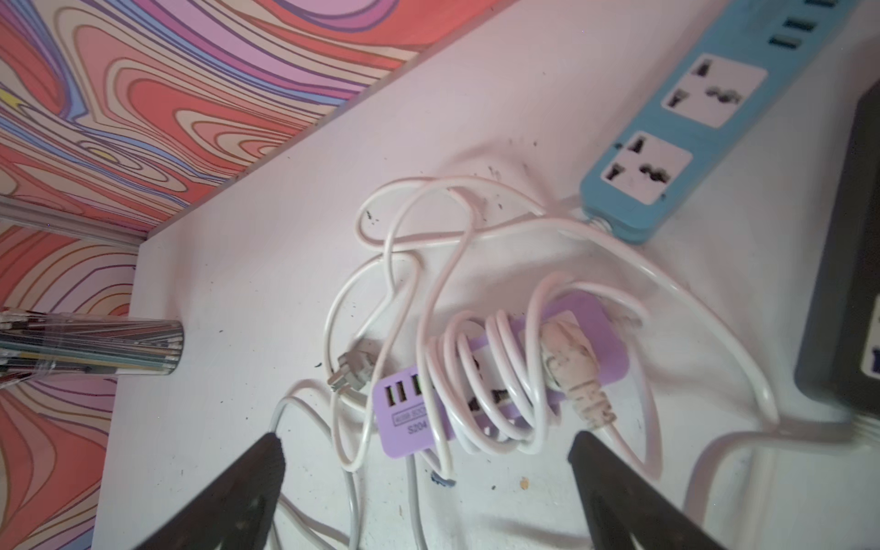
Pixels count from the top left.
[INFO] forward gap from the fingertips along the approach axis to the purple power strip @ (398, 402): 9 centimetres.
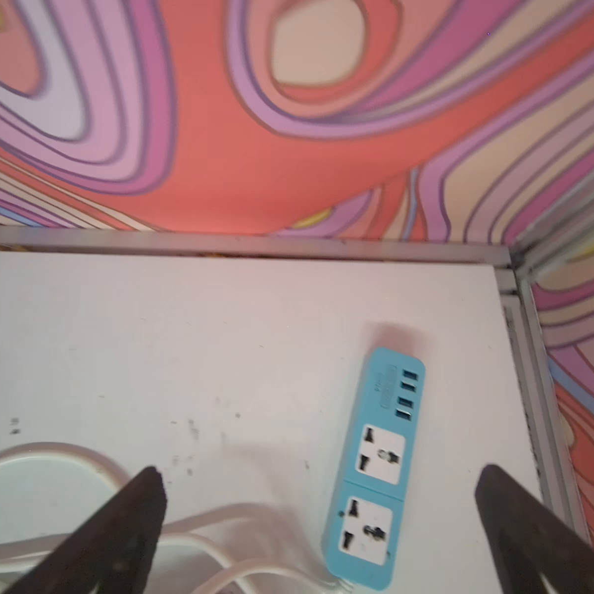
[INFO] forward gap from the fingertips along the approach axis to the blue power strip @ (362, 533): 8 centimetres.
